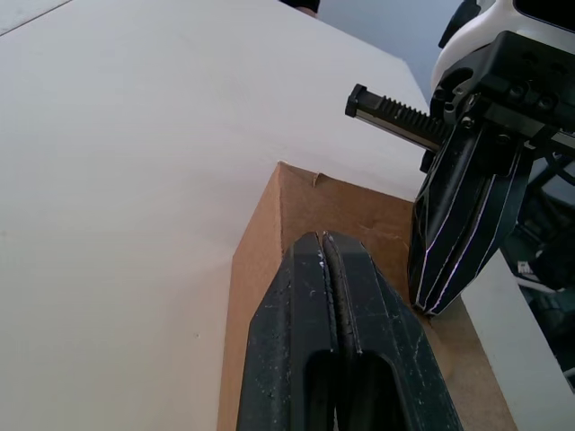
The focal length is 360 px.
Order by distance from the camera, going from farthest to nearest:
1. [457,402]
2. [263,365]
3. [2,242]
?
[2,242]
[457,402]
[263,365]

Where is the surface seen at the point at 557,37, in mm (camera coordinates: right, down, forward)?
(94, -61, 121)

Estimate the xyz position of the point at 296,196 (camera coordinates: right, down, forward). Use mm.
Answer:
(3, -6, 123)

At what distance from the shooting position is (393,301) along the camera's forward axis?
6.6 cm

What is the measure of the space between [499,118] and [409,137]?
0.130 feet

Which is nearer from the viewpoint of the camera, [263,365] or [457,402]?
[263,365]

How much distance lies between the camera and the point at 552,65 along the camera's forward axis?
0.116 m

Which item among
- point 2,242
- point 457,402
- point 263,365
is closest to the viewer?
point 263,365

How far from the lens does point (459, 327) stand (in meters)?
0.111

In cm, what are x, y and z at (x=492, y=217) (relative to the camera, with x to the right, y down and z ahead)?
(6.5, 0.1, 10.9)

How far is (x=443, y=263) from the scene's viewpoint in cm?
10.7

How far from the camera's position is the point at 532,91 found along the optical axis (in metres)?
0.115

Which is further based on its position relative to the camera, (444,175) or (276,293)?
(444,175)

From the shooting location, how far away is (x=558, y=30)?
12.1 cm

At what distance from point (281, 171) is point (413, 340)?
8.1cm

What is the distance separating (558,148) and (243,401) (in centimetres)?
13.0

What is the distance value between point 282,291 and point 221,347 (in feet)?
0.312

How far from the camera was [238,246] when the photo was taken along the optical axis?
17.2 centimetres

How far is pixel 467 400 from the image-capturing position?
0.097 m

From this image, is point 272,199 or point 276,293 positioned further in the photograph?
point 272,199

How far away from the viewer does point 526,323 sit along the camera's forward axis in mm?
246

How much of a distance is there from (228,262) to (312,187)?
7.4 cm

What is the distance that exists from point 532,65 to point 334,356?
119mm
